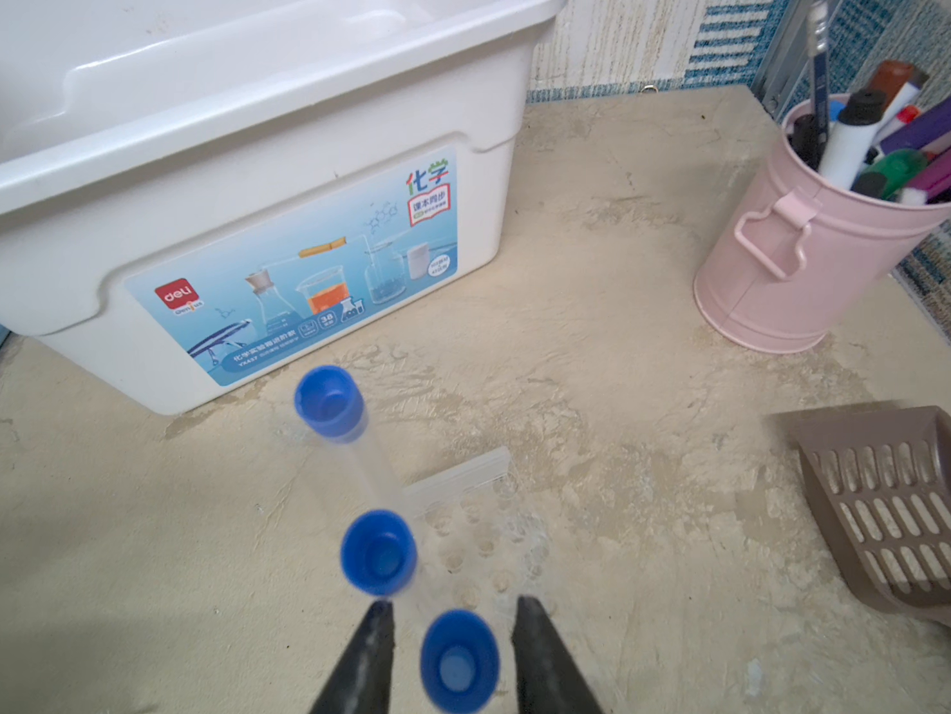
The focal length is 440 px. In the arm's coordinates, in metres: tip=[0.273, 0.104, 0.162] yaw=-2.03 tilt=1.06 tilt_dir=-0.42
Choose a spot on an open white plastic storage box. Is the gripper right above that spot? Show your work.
Open white plastic storage box: at (178, 167)
Where the gripper would land: (450, 630)
Error right in the image ≈ -0.109 m
Error up in the image ≈ 0.156 m
Image right, in the arm's axes = (cos(yaw), sin(yaw)) = (cos(-2.03), sin(-2.03)) = (-0.443, -0.896)
Image up, in the arm's axes = (-sin(yaw), cos(yaw)) = (0.896, -0.443)
Move = error right · image right + error up · image up = -0.109 · (-0.443, -0.896) + 0.156 · (0.896, -0.443) = (0.188, 0.029) m
Target = tip + move = (0.273, 0.104) + (0.188, 0.029) = (0.461, 0.133) m
Length of the move = √(0.188² + 0.029²) = 0.190 m
Lined up (within 0.02 m)? 0.190 ≥ 0.02, so no
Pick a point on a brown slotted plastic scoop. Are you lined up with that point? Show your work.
Brown slotted plastic scoop: at (915, 522)
Where the gripper would land: (450, 630)
Error right in the image ≈ 0.251 m
Error up in the image ≈ 0.061 m
Image right, in the arm's axes = (cos(yaw), sin(yaw)) = (cos(-2.03), sin(-2.03)) = (-0.443, -0.896)
Image up, in the arm's axes = (-sin(yaw), cos(yaw)) = (0.896, -0.443)
Move = error right · image right + error up · image up = 0.251 · (-0.443, -0.896) + 0.061 · (0.896, -0.443) = (-0.057, -0.252) m
Target = tip + move = (0.273, 0.104) + (-0.057, -0.252) = (0.216, -0.148) m
Length of the move = √((-0.057)² + (-0.252)²) = 0.258 m
Lined up (within 0.02 m)? 0.258 ≥ 0.02, so no
